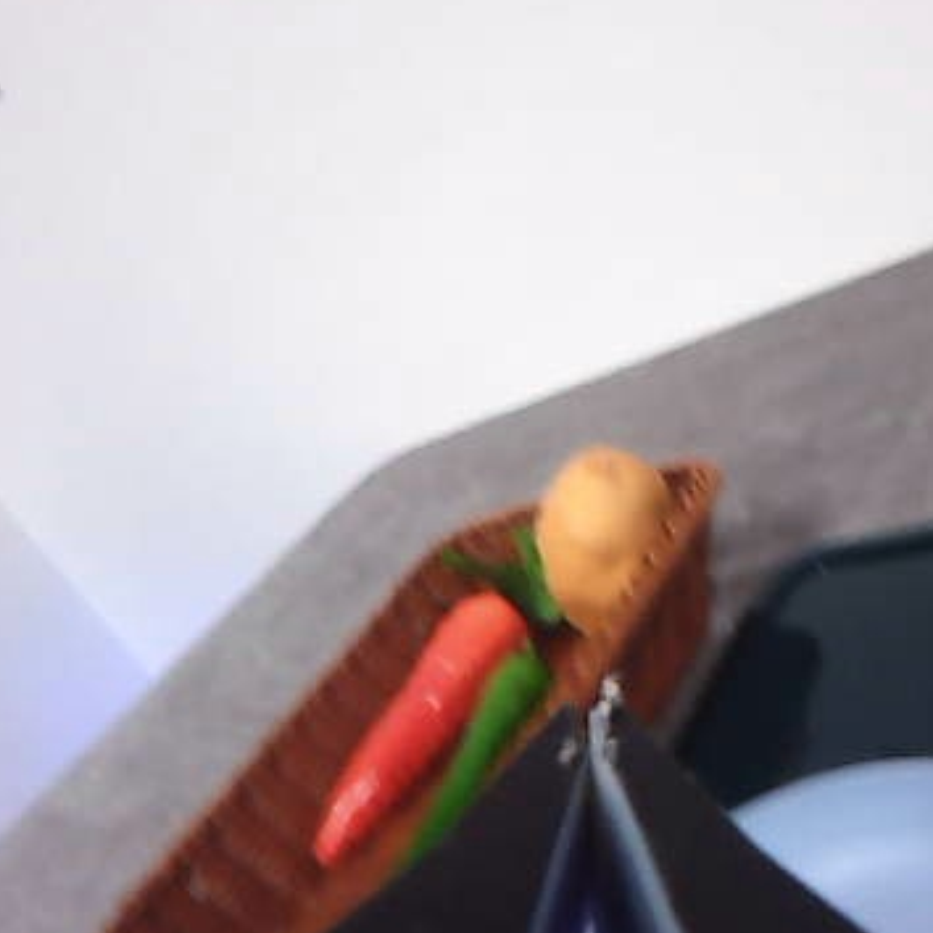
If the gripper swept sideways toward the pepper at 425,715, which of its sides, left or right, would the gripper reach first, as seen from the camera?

right

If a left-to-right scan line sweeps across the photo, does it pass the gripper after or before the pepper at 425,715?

after

